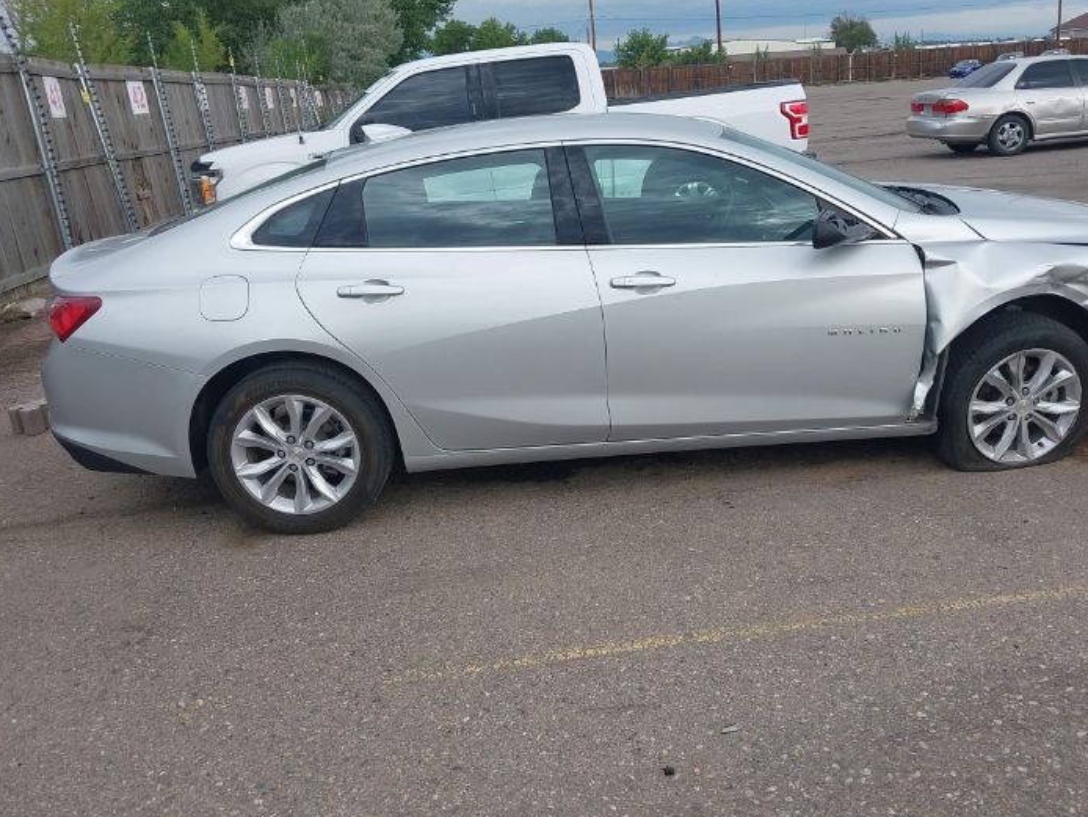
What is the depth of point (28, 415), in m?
6.535
